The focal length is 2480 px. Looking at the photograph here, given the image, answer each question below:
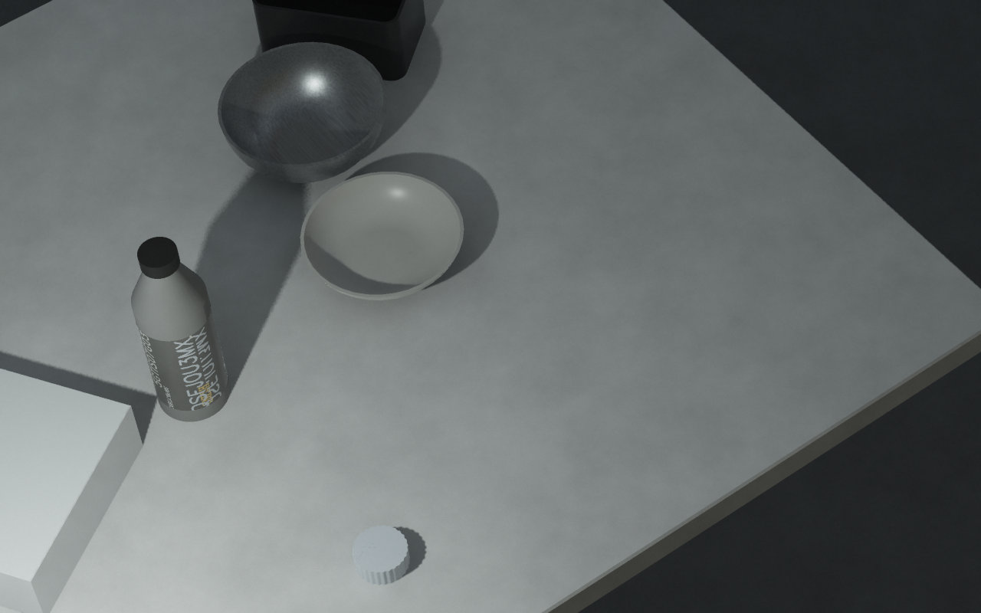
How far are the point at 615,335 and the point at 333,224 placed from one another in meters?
0.26

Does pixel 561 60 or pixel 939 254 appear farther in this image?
pixel 561 60

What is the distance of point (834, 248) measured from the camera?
2.03 metres

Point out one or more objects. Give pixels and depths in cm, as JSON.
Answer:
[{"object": "bowl", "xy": [382, 235], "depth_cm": 206.1}]

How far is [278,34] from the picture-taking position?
216.5 centimetres

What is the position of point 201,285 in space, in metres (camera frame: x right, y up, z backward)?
(-0.219, 0.016, -1.878)

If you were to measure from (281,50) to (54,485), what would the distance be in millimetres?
468

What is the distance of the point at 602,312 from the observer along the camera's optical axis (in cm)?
200.2

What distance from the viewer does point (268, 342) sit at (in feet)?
6.57

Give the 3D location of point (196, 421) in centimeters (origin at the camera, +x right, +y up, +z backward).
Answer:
(-23.2, -9.0, -195.9)

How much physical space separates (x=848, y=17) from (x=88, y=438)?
148.2cm

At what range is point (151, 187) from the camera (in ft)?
6.94

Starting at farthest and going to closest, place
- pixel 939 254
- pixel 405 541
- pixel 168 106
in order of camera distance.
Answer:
1. pixel 168 106
2. pixel 939 254
3. pixel 405 541

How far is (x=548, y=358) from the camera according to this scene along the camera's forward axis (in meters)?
1.98

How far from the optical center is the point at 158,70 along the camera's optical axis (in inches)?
86.63

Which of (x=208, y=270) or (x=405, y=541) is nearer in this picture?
(x=405, y=541)

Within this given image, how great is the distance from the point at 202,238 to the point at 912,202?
3.594 ft

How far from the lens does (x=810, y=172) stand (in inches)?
81.90
